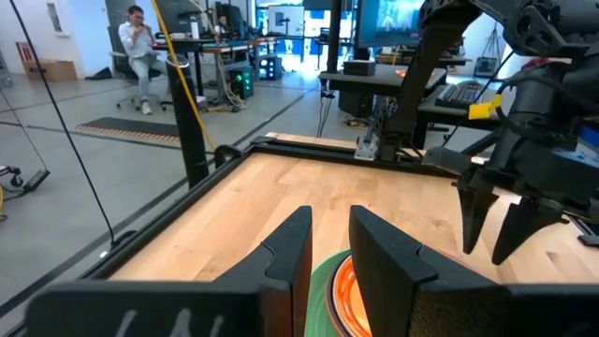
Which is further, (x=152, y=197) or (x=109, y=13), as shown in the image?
(x=109, y=13)

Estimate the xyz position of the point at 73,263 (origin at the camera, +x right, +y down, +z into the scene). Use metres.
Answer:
(-1.271, 0.512, 1.668)

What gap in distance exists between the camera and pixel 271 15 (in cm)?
534.6

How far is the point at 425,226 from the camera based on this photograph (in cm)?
56.9

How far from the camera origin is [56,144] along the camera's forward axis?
3.20 m

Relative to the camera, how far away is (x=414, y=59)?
0.59 metres

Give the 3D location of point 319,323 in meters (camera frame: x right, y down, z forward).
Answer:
(0.019, 0.163, 0.323)

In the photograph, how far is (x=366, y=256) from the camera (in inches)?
3.30

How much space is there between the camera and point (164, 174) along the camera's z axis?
8.720 ft

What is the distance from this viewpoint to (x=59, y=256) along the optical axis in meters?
1.71

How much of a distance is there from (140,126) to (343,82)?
3.34 meters

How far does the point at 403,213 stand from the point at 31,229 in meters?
2.38

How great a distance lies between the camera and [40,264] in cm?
165.9

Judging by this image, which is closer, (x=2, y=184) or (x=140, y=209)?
(x=140, y=209)

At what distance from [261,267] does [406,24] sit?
1.52m

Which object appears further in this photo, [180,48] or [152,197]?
[180,48]

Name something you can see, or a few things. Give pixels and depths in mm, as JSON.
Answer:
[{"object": "desk", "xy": [183, 45], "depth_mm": 3690}]

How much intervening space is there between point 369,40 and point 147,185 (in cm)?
207.2
